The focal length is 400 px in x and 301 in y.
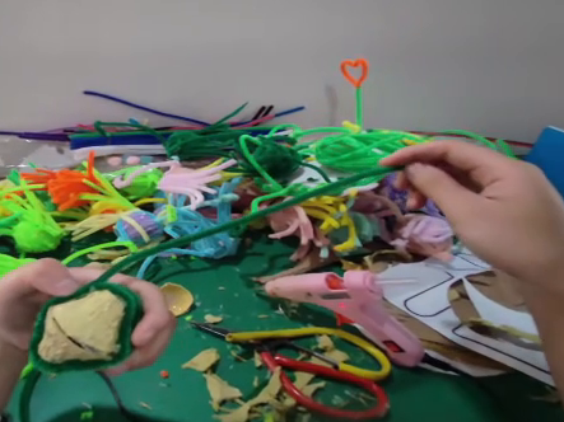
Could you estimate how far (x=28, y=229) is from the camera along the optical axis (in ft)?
1.300

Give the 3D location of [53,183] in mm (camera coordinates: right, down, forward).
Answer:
(-261, -40, 415)

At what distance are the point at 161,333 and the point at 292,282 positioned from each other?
209 mm

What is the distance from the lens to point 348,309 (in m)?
0.364

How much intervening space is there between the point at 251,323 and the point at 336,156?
0.240 meters

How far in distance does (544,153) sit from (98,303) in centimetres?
58.5

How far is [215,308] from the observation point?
15.83 inches

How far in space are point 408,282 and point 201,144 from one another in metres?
0.304

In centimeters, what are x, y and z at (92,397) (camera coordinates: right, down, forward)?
(-14.6, 19.1, 29.9)

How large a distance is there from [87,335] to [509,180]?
23.1 cm

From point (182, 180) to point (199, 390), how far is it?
267 millimetres

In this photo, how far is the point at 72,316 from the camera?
16.1cm

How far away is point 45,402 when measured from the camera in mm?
286

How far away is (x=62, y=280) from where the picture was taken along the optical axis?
0.571ft

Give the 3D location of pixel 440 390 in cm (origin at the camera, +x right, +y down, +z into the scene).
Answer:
(11.1, 17.8, 36.9)

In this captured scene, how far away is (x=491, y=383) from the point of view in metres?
0.382

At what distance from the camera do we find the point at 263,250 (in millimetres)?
496

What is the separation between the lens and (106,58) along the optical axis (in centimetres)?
81.4
